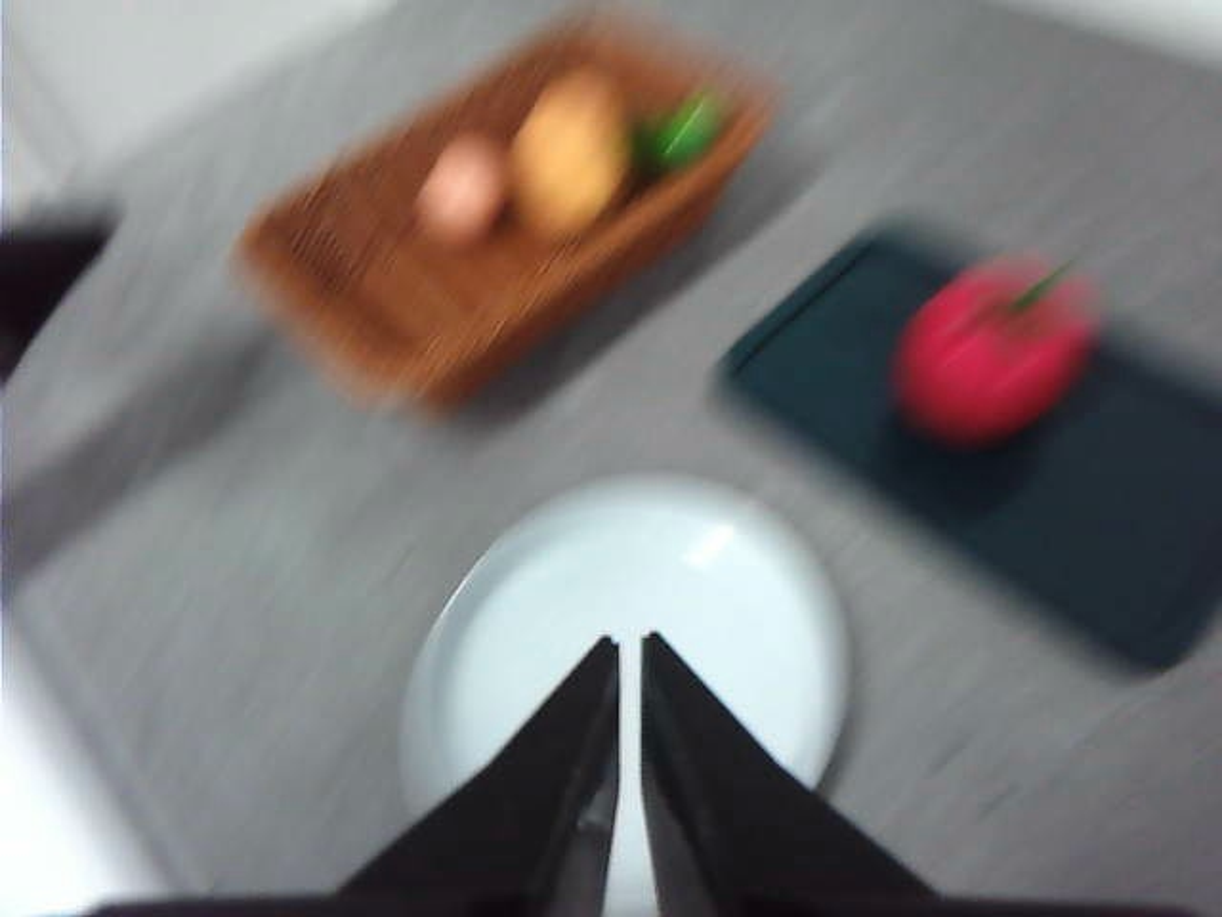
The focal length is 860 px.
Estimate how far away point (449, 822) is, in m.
0.076
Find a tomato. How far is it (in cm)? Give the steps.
Location: (991, 352)
Edges: (935, 294), (1049, 409)
Size in the image = √((1049 − 935)² + (409 − 294)²) = 162 px
Actual size ≈ 7.6 cm
Depth = focal length × actual size / size in the image = 860 × 7.6 / 162 = 40.3 cm
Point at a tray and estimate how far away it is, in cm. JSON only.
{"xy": [1108, 497], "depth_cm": 41.4}
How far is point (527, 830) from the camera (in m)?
0.075
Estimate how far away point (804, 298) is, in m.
0.515
